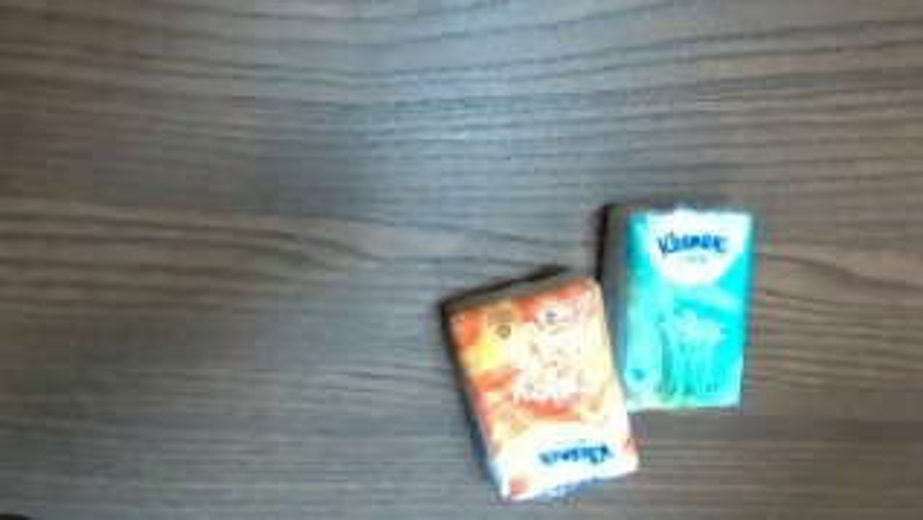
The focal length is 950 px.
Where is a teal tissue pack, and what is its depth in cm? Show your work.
Location: (674, 251)
Edge pixels: (679, 207), (679, 408)
Apparent size = 408 - 207 = 201 px
Actual size ≈ 7.4 cm
Distance from the camera = focal length * actual size / apparent size = 950 * 7.4 / 201 = 35.0 cm
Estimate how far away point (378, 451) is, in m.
0.350
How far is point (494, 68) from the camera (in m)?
0.339
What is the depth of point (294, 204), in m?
0.329
